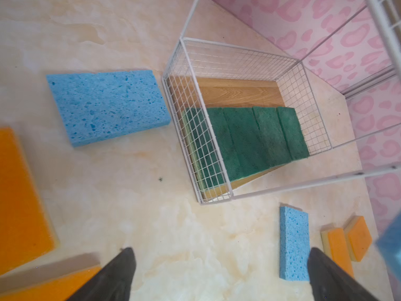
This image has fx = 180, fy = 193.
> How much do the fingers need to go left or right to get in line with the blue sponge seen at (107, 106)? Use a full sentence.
To be in line with the blue sponge seen at (107, 106), the fingertips should slide 135 mm left.
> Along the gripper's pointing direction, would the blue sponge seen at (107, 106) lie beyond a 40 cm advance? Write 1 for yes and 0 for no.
0
